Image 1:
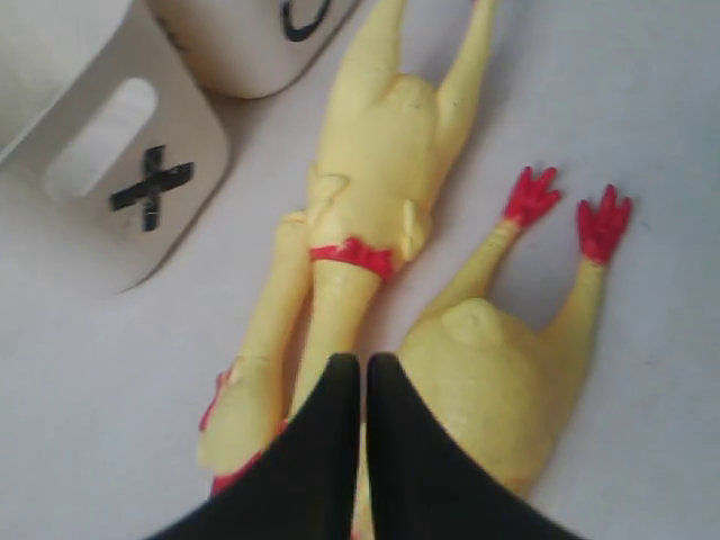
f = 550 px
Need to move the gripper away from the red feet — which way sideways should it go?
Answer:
left
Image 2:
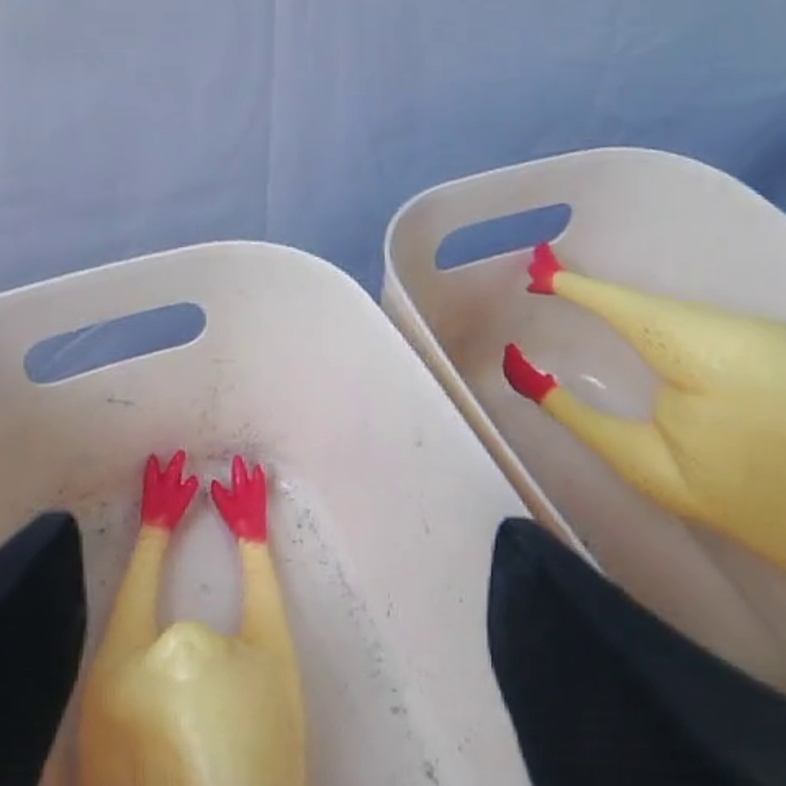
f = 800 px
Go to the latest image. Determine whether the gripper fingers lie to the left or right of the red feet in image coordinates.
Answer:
right
